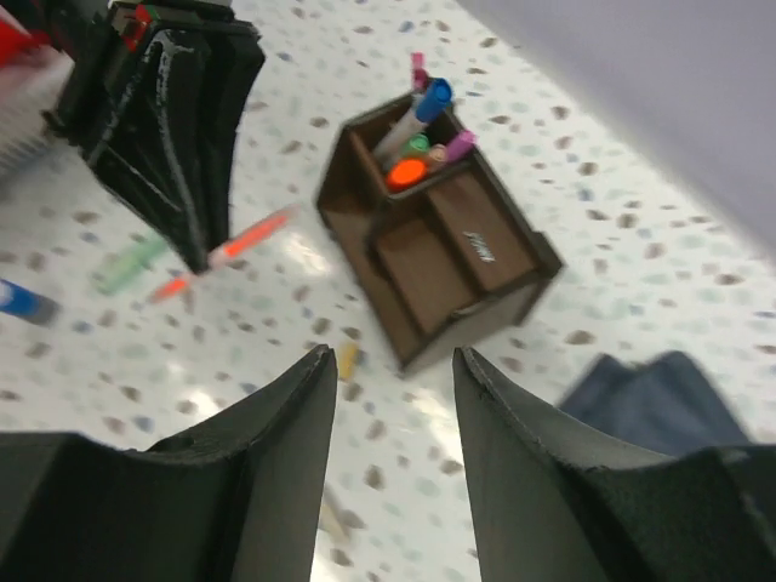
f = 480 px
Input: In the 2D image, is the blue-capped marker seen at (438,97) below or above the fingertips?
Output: above
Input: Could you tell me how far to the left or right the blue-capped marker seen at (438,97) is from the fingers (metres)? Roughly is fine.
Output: right by 0.03
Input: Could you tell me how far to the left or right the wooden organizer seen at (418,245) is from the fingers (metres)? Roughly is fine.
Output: right by 0.02
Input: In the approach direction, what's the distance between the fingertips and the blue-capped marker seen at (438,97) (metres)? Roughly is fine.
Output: 0.20
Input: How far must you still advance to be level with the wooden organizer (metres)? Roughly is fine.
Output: 0.20
